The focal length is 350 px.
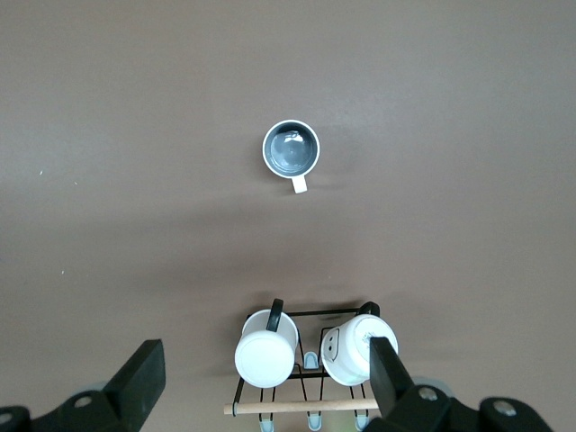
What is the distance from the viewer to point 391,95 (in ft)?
1.879

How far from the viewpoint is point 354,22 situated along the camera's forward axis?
553 mm

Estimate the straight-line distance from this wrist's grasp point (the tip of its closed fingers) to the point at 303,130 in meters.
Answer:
0.426

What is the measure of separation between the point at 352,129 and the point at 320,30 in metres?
0.165

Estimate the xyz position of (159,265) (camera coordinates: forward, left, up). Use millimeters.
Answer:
(637, 239, -87)

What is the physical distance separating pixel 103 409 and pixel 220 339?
23.37 inches

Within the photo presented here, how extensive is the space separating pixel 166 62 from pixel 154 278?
379 mm

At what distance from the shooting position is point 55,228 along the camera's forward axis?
24.77 inches

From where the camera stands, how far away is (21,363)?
681 millimetres

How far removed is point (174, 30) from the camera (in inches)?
22.15

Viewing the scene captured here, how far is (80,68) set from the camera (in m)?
0.578

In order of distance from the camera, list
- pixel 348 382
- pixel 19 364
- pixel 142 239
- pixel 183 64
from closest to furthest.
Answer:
pixel 348 382
pixel 183 64
pixel 142 239
pixel 19 364

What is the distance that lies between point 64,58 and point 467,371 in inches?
35.89

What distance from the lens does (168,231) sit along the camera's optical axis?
62.5 centimetres

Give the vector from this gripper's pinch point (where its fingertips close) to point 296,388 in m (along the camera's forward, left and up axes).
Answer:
(0.500, -0.023, -0.268)

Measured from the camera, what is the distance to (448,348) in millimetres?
652

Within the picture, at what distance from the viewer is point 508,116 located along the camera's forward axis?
0.573 m

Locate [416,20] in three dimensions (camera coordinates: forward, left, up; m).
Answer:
(0.550, -0.201, 0.315)

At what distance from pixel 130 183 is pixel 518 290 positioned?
2.370 feet

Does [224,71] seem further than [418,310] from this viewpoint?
No

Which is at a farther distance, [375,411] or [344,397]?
[344,397]

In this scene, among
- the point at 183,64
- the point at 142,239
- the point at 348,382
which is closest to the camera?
the point at 348,382

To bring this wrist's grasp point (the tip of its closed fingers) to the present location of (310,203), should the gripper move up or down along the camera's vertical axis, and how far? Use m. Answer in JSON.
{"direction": "up", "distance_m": 0.083}

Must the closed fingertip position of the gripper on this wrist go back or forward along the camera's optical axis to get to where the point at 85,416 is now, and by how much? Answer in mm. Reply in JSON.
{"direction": "back", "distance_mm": 67}

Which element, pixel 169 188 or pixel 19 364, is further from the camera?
pixel 19 364

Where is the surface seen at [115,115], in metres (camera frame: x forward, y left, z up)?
(0.590, 0.298, 0.174)

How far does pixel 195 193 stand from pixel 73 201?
223 mm
